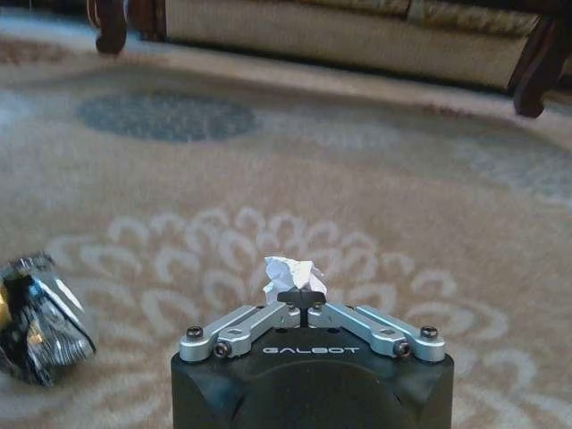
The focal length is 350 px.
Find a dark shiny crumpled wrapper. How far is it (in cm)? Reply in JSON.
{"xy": [40, 317], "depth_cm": 19.1}
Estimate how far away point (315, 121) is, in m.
0.816
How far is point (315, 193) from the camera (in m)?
0.482
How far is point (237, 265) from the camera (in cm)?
32.7
